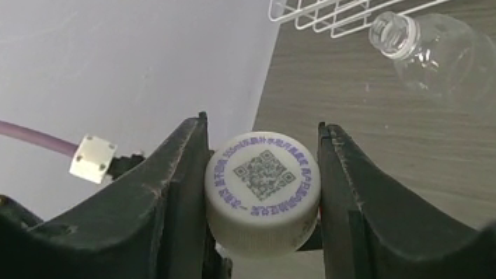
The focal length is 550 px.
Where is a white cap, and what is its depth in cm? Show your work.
Position in the image: (264, 180)
Opposite edges: (262, 132), (262, 257)
Size in pixels = 257 - 132 = 125 px
Physical size ~ 3.1 cm
Distance = focal length * physical size / size in pixels = 550 * 3.1 / 125 = 13.6 cm
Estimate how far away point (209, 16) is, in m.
0.916
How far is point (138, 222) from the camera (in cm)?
7.8
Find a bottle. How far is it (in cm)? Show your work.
Position in the image: (450, 63)
Opposite edges: (451, 107), (486, 37)
Size in pixels = sqrt((486 - 451)**2 + (107 - 37)**2) = 78 px
Physical size ~ 6.0 cm
Distance = focal length * physical size / size in pixels = 550 * 6.0 / 78 = 42.3 cm
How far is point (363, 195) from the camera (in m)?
0.094
